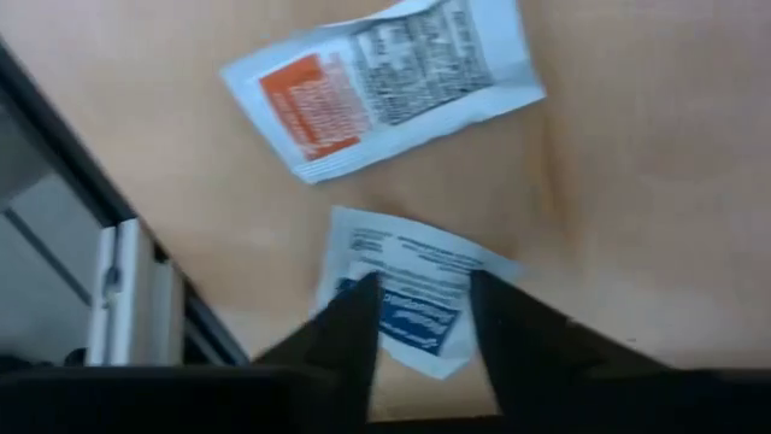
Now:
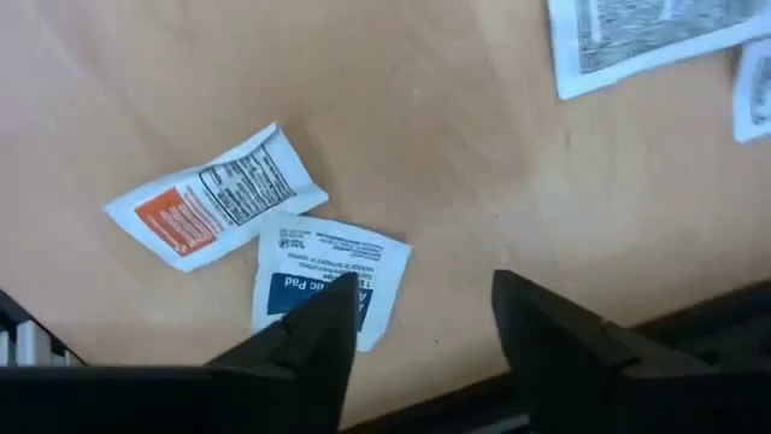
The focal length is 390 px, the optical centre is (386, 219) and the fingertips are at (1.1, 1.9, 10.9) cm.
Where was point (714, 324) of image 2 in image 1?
out of view
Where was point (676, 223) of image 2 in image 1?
out of view
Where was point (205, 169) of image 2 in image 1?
[364, 27]
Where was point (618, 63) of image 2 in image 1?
out of view
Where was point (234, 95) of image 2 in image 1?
out of view
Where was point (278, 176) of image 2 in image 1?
[474, 49]
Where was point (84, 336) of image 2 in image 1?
[187, 248]
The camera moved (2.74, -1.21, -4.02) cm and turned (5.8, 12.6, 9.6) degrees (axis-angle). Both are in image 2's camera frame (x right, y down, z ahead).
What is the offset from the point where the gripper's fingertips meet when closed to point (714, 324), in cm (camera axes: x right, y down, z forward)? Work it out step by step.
Same point in image 1: out of view, so can't triangulate
Estimated depth ≈ 14.4 cm
Right of the camera ≈ 12.3 cm
Down from the camera ≈ 3.9 cm
Offset = (right, down, depth) - fingertips = (12.3, 3.9, 14.4) - (1.1, 1.9, 10.9) = (11.2, 2.0, 3.5) cm
Would closing now pinch that exact spot? no
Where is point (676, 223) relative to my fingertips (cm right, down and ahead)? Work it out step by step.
Same point in image 1: out of view, so can't triangulate
Estimated depth ≈ 13.3 cm
Right of the camera = (x - centre x) * depth / focal length = (676 - 386) * 13.3 / 390 = 9.9 cm
Down from the camera = (y - centre y) * depth / focal length = (223 - 219) * 13.3 / 390 = 0.1 cm
Offset = (right, down, depth) - fingertips = (9.9, 0.1, 13.3) - (1.1, 1.9, 10.9) = (8.8, -1.8, 2.4) cm
Would closing now pinch that exact spot? no
